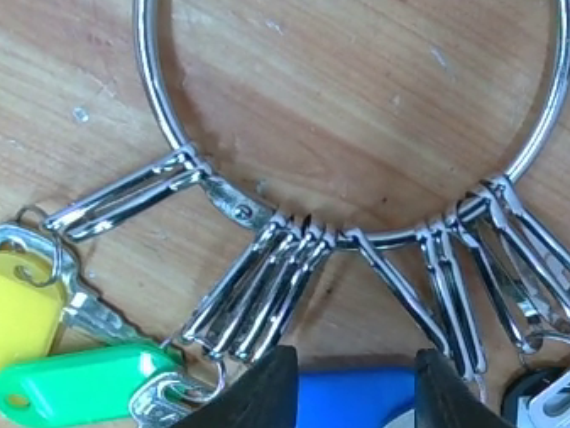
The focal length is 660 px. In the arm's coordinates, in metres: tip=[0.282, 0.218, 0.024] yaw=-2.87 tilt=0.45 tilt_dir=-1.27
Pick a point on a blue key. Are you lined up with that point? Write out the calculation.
Blue key: at (344, 405)
Spot straight below the gripper: (356, 342)
Error right in the picture ≈ -0.003 m
Error up in the picture ≈ -0.015 m
Picture right, in the arm's axes = (cos(yaw), sin(yaw)) = (cos(-2.87), sin(-2.87)) = (-0.963, -0.268)
Picture up, in the arm's axes = (-sin(yaw), cos(yaw)) = (0.268, -0.963)
Move = error right × picture right + error up × picture up = -0.003 × (-0.963, -0.268) + (-0.015) × (0.268, -0.963) = (-0.001, 0.015) m
New position = tip + move = (0.282, 0.218) + (-0.001, 0.015) = (0.281, 0.233) m
Distance to move = √((-0.001)² + 0.015²) = 0.015 m
Lined up (within 0.02 m)? 0.015 < 0.02, so yes
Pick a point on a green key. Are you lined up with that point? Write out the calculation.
Green key: at (76, 388)
Spot straight below the gripper: (356, 342)
Error right in the picture ≈ -0.068 m
Error up in the picture ≈ -0.010 m
Picture right, in the arm's axes = (cos(yaw), sin(yaw)) = (cos(-2.87), sin(-2.87)) = (-0.963, -0.268)
Picture up, in the arm's axes = (-sin(yaw), cos(yaw)) = (0.268, -0.963)
Move = error right × picture right + error up × picture up = -0.068 × (-0.963, -0.268) + (-0.010) × (0.268, -0.963) = (0.063, 0.028) m
New position = tip + move = (0.282, 0.218) + (0.063, 0.028) = (0.345, 0.246) m
Distance to move = √(0.063² + 0.028²) = 0.069 m
Lined up (within 0.02 m)? 0.069 ≥ 0.02, so no
